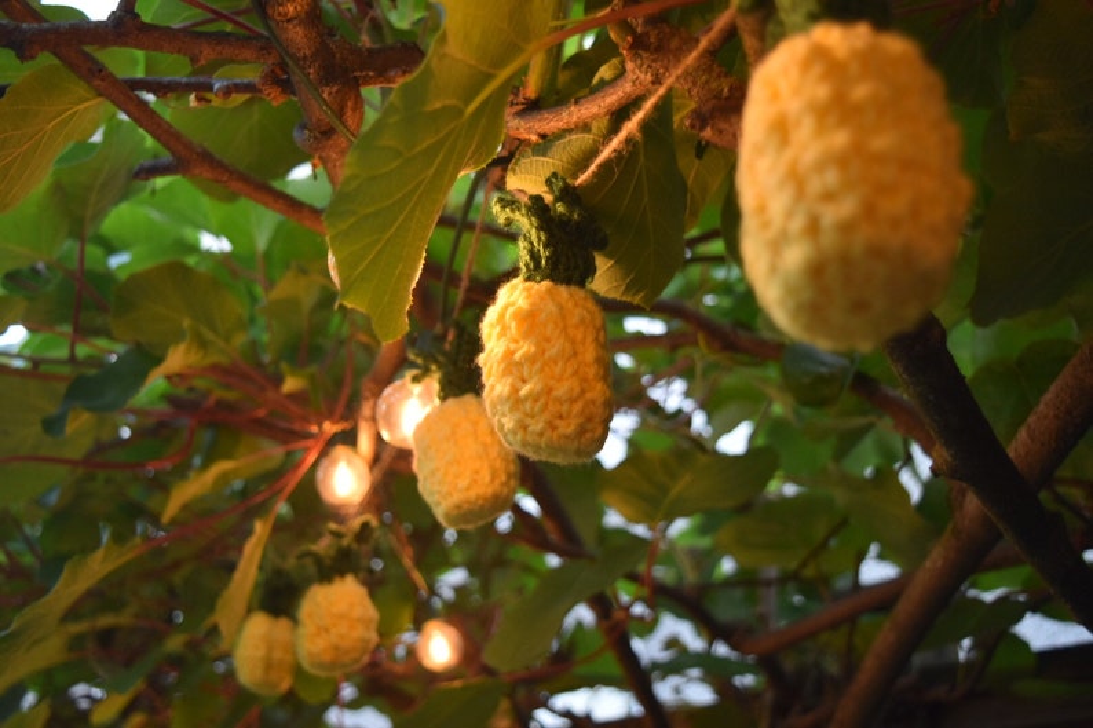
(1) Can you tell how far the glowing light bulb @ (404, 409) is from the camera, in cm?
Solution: Close to 80.9 cm.
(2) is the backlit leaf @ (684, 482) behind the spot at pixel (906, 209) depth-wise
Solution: yes
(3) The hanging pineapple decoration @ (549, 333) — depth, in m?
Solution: Its depth is about 0.557 m.
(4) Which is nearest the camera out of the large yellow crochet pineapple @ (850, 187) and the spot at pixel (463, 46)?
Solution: The large yellow crochet pineapple @ (850, 187), I think.
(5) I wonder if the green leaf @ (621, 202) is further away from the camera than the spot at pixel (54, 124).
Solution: no
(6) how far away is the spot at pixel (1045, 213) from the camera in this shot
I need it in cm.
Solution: It's about 73.4 cm away.
